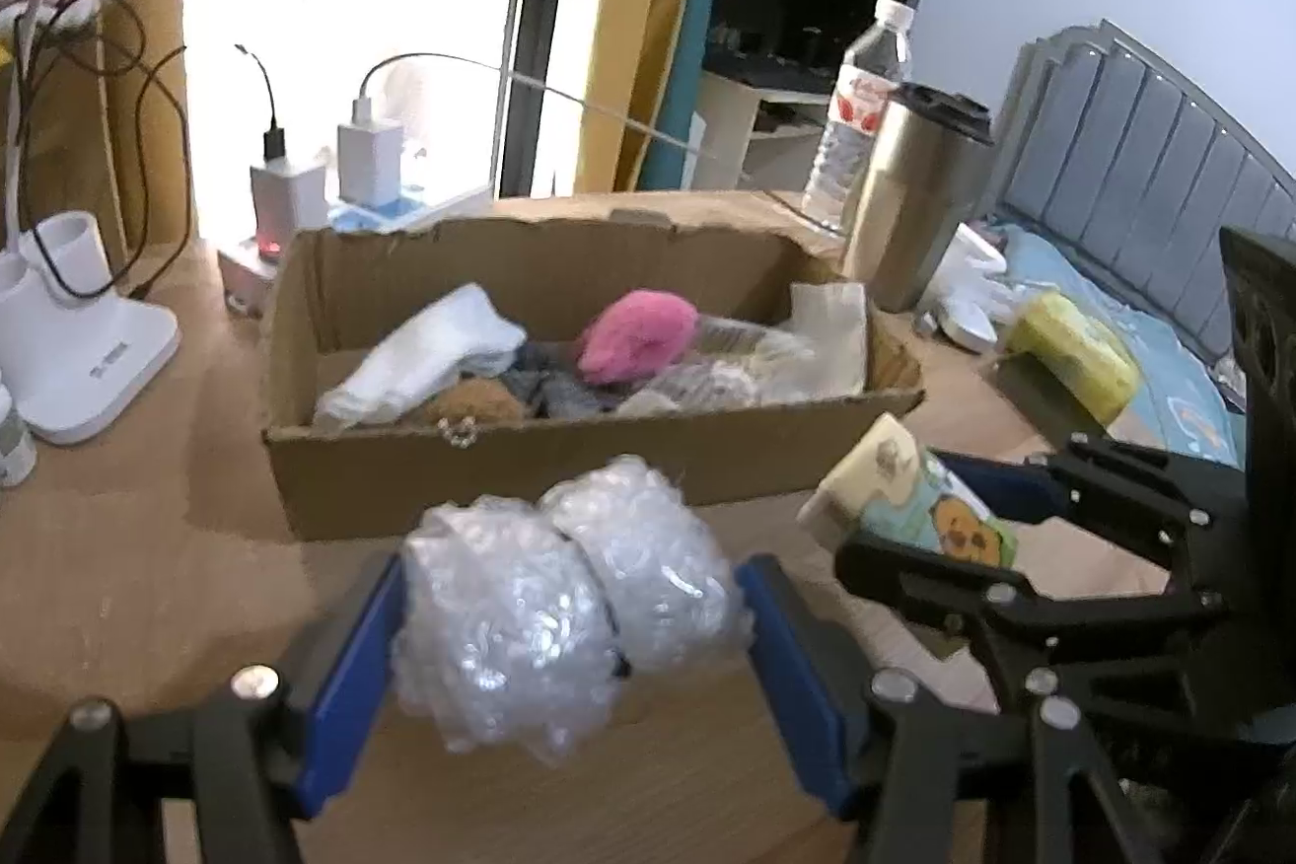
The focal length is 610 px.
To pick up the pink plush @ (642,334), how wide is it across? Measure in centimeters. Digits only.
3.4
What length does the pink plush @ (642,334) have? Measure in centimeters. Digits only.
5.3
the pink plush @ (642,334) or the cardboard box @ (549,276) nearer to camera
pink plush
